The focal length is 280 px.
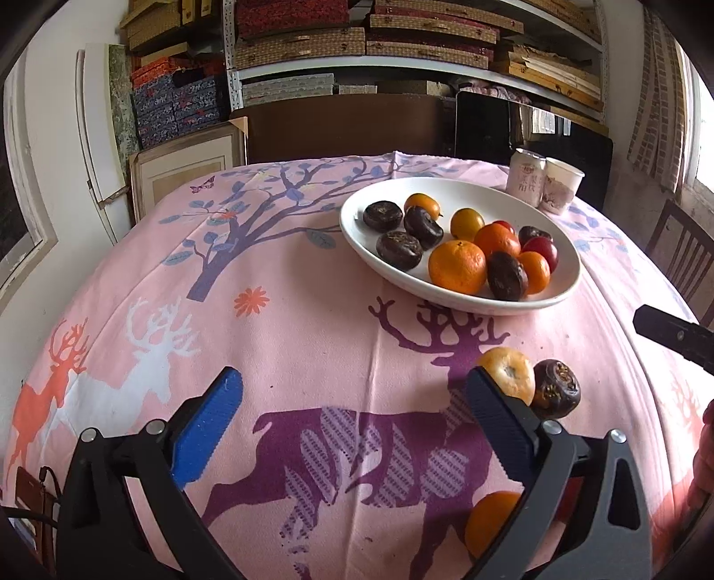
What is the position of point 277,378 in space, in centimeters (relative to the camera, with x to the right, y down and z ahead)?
(-4.9, 5.5, 16.7)

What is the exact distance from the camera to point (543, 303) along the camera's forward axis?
0.521 feet

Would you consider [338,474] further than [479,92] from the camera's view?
No

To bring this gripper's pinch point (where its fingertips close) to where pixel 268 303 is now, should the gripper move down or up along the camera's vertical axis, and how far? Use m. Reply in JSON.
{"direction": "up", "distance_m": 0.027}

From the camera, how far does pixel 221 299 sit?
22.3cm

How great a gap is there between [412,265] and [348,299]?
0.061m

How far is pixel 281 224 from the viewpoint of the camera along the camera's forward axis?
0.318 metres

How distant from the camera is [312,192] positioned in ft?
1.305

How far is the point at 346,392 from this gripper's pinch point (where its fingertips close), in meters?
0.039

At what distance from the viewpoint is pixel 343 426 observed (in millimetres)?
143

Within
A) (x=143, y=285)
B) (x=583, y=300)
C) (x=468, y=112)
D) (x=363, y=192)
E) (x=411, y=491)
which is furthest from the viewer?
(x=468, y=112)

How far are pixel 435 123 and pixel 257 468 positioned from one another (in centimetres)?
121.0

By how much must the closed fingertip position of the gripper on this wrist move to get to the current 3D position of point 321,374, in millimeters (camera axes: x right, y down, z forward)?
(-20, 17, 39)

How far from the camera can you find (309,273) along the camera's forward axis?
0.803 feet

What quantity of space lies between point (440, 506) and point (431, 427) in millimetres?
48

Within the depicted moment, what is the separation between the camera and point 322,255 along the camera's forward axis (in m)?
0.265

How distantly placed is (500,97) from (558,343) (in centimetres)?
122.9

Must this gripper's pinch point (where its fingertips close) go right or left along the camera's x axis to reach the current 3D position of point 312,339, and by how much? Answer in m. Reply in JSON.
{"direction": "left", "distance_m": 0.028}

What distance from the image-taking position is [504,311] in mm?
168

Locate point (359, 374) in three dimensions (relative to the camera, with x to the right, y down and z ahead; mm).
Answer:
(4, 51, 169)

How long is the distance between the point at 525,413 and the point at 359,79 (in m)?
1.372

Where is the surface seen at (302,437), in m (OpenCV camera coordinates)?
(-0.029, 0.081, 0.138)

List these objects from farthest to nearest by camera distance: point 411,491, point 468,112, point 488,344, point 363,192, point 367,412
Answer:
point 468,112 → point 363,192 → point 488,344 → point 367,412 → point 411,491

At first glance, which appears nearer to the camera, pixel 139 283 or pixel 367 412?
pixel 367 412

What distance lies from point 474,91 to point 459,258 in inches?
47.21

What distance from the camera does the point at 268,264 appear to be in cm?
25.8

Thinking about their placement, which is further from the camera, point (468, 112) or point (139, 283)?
point (468, 112)
